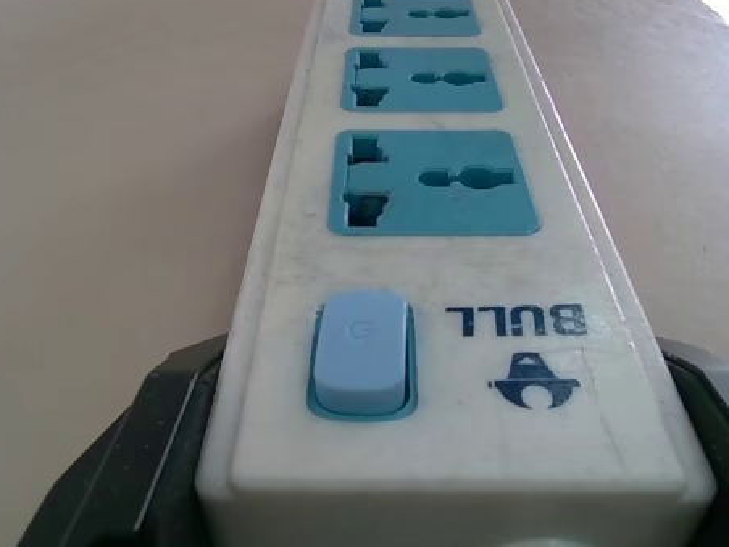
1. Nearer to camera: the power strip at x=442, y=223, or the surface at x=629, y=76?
power strip at x=442, y=223
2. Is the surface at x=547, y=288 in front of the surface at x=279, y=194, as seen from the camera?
Yep
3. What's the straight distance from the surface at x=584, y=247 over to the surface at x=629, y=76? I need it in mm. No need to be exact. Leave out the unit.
146
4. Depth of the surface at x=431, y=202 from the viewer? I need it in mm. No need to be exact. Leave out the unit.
106
